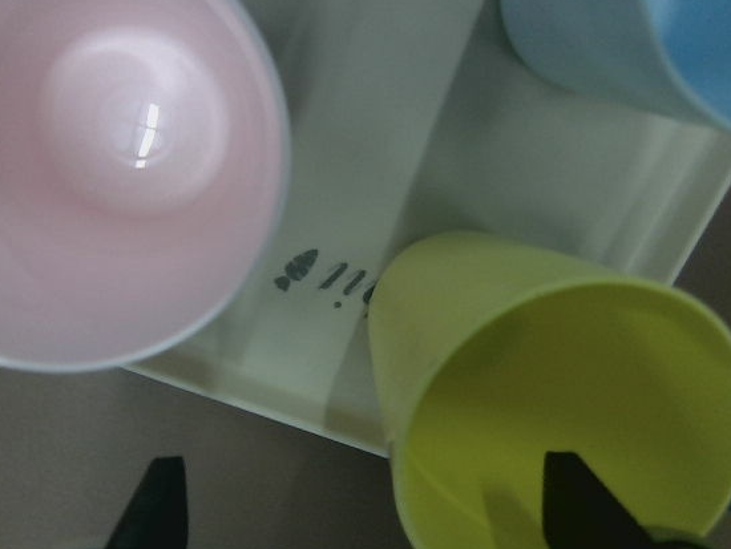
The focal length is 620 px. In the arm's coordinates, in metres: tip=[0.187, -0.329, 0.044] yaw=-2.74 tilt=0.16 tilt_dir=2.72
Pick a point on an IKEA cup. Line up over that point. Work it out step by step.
IKEA cup: at (517, 352)
Spot straight below the gripper: (335, 388)
Offset right in the picture ≈ 0.058 m
Offset up in the picture ≈ 0.012 m
Picture right, in the arm's axes = (cos(yaw), sin(yaw)) = (cos(-2.74), sin(-2.74)) = (-0.920, -0.391)
Picture up, in the arm's axes = (-sin(yaw), cos(yaw)) = (0.391, -0.920)
Move = offset right * picture right + offset up * picture up = 0.058 * (-0.920, -0.391) + 0.012 * (0.391, -0.920) = (-0.049, -0.034) m
Target = tip + move = (0.187, -0.329) + (-0.049, -0.034) = (0.138, -0.363) m
Distance to move = sqrt((-0.049)^2 + (-0.034)^2) = 0.060 m
Lined up before the move (within 0.02 m)? 0.060 >= 0.02, so no
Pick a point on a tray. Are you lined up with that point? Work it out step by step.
Tray: at (425, 133)
Spot straight below the gripper: (335, 388)
Offset right in the picture ≈ 0.029 m
Offset up in the picture ≈ 0.083 m
Picture right, in the arm's axes = (cos(yaw), sin(yaw)) = (cos(-2.74), sin(-2.74)) = (-0.920, -0.391)
Picture up, in the arm's axes = (-sin(yaw), cos(yaw)) = (0.391, -0.920)
Move = offset right * picture right + offset up * picture up = 0.029 * (-0.920, -0.391) + 0.083 * (0.391, -0.920) = (0.006, -0.088) m
Target = tip + move = (0.187, -0.329) + (0.006, -0.088) = (0.193, -0.417) m
Distance to move = sqrt(0.006^2 + (-0.088)^2) = 0.088 m
Lined up (within 0.02 m)? 0.088 >= 0.02, so no
